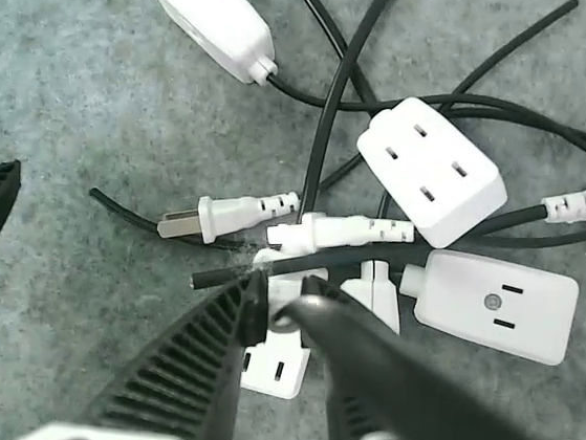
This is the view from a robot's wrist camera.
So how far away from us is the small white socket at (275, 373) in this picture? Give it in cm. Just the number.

17.6

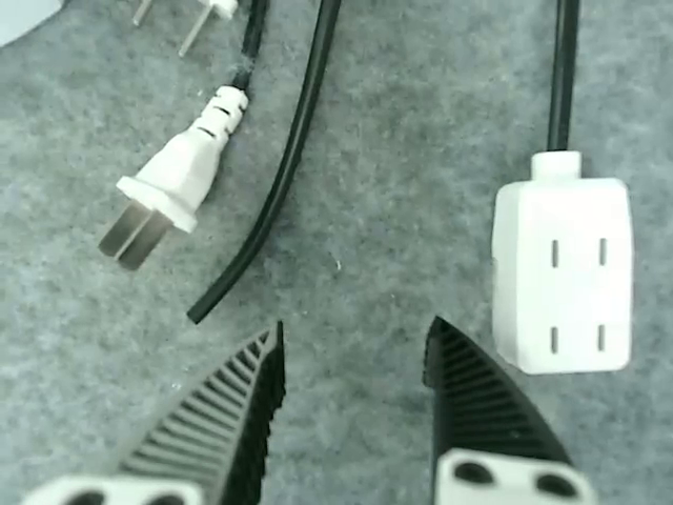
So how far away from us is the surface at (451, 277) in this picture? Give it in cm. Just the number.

12.5

